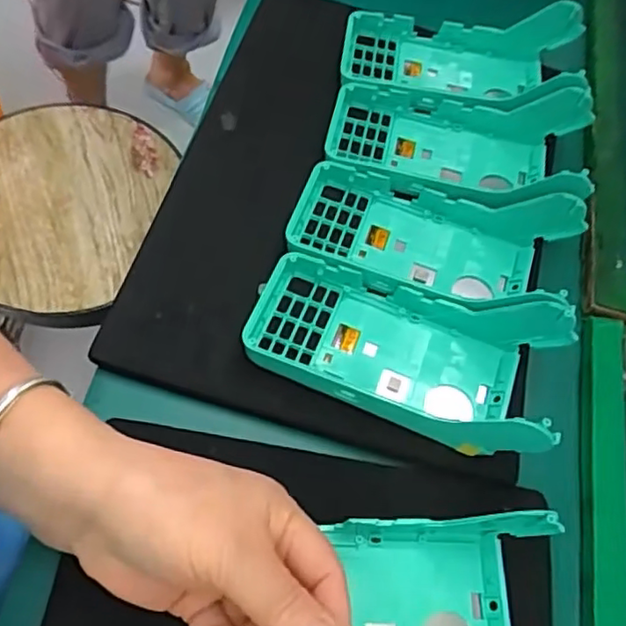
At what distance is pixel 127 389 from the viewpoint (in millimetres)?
371

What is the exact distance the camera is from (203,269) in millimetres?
398

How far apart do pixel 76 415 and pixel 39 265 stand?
18.14 inches

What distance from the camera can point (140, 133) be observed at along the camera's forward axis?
775mm

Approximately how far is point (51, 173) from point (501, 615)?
0.649 m

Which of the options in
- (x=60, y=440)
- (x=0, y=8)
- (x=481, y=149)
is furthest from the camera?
(x=0, y=8)

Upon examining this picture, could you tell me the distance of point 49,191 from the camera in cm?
71.9

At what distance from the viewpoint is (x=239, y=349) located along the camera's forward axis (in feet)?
1.196

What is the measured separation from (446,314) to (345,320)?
0.197 ft

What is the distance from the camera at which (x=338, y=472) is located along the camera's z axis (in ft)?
1.174

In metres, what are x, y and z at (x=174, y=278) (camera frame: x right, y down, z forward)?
(-0.085, -0.021, 0.394)

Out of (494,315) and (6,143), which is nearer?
(494,315)

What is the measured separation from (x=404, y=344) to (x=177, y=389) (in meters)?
0.136

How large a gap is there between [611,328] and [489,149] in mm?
153

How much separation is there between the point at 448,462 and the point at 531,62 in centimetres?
33.0

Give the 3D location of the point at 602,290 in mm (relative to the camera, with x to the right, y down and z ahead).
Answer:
(191, -15, 423)

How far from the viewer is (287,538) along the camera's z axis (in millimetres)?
263

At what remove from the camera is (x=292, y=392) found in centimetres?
36.3

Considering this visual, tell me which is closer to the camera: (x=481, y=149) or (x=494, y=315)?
(x=494, y=315)

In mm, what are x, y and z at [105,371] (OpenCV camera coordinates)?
(-120, 34, 372)

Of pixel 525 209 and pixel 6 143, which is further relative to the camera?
pixel 6 143

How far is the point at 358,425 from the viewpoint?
1.190 ft

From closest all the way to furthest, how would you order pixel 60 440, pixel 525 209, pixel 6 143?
1. pixel 60 440
2. pixel 525 209
3. pixel 6 143
